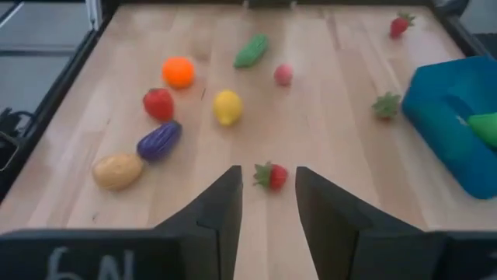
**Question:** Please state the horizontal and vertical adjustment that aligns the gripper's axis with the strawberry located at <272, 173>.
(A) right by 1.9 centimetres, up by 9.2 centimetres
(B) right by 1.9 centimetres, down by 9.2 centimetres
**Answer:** B

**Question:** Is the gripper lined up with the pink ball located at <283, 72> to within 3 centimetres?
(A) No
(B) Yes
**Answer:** A

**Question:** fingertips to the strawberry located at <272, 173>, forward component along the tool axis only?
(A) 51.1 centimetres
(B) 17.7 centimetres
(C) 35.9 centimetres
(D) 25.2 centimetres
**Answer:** B

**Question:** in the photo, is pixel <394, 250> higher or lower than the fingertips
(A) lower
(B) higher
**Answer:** A

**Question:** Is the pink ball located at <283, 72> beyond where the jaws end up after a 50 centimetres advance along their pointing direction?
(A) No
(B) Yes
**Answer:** A

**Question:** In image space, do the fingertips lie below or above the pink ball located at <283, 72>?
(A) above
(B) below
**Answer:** B

